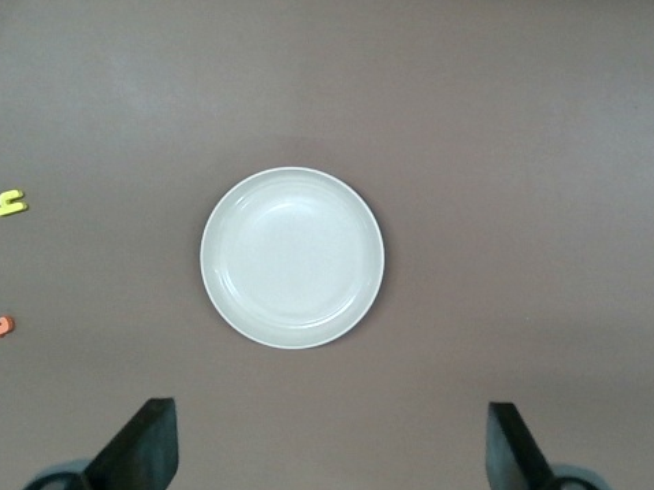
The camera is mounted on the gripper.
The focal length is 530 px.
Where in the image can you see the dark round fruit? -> Not in the image
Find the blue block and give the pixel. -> Not in the image
